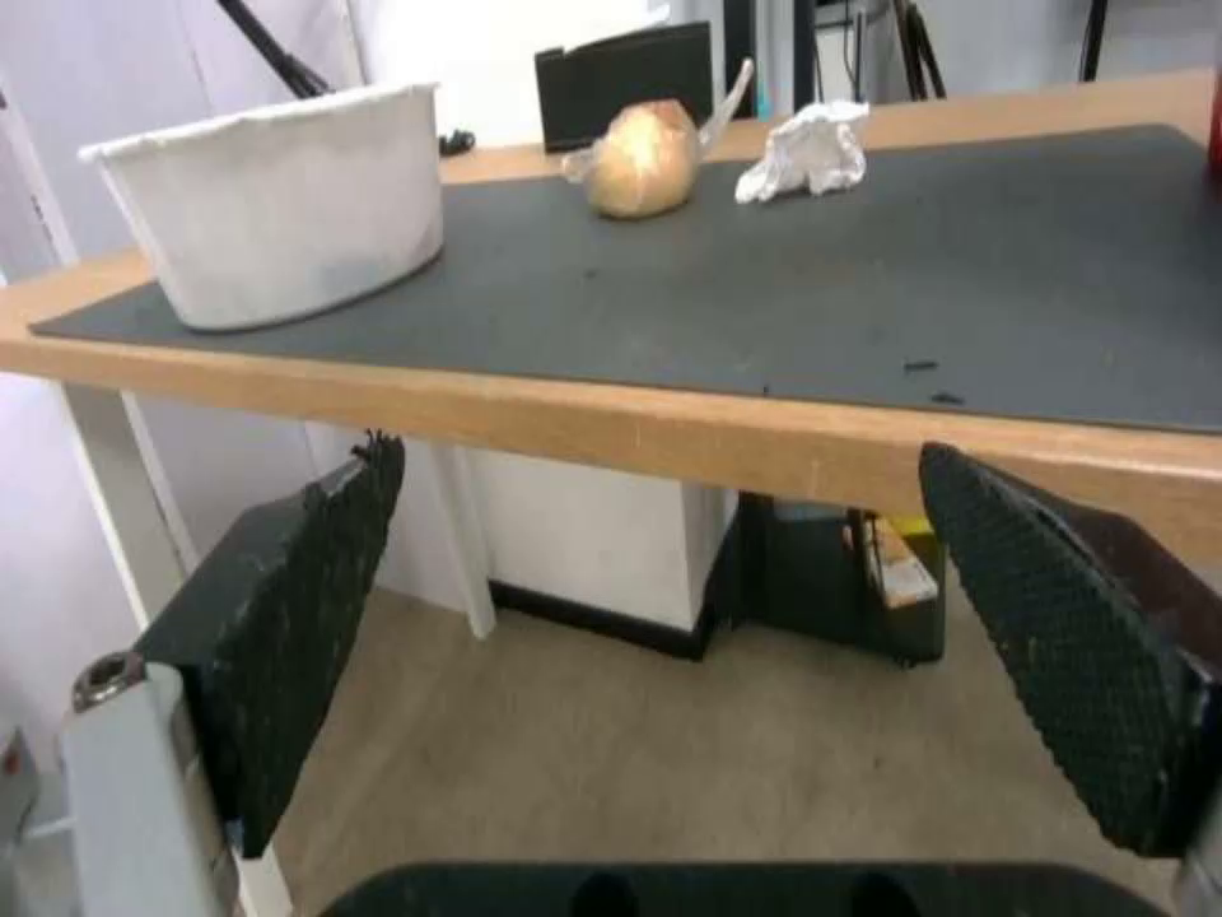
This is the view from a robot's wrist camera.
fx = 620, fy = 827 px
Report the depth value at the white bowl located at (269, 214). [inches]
14.6 in
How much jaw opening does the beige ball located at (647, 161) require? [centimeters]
7.8 cm
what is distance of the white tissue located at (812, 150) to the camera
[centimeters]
44.4 cm
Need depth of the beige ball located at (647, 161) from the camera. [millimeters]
460 mm
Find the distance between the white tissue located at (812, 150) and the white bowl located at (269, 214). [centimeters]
36.3 cm
